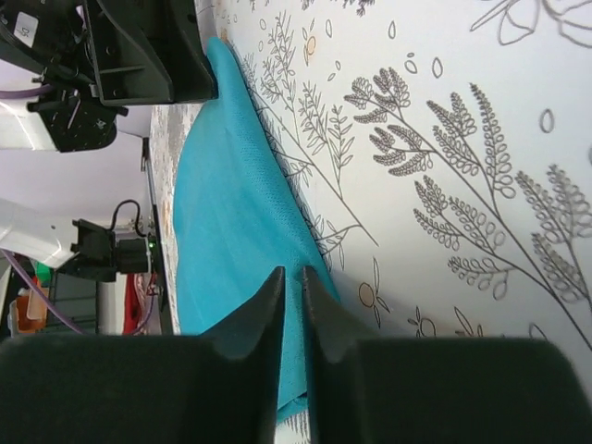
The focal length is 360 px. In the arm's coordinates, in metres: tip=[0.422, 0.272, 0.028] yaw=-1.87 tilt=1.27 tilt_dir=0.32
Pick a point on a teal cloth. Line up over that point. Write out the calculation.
Teal cloth: pixel (239, 224)
Going straight down, the gripper lands at: (299, 272)
Gap right in the image ≈ -0.063 m
Gap up in the image ≈ 0.020 m
Image right, in the arm's axes = (cos(yaw), sin(yaw)) = (cos(-1.87), sin(-1.87)) = (-0.295, -0.956)
Image up, in the arm's axes = (-sin(yaw), cos(yaw)) = (0.956, -0.295)
Move = gap right × image right + gap up × image up = -0.063 × (-0.295, -0.956) + 0.020 × (0.956, -0.295) = (0.038, 0.054) m
Goal = tip + move = (0.422, 0.272) + (0.038, 0.054) = (0.460, 0.326) m
Length of the move = √(0.038² + 0.054²) = 0.066 m
Lined up before moving (within 0.02 m)? 0.066 ≥ 0.02, so no
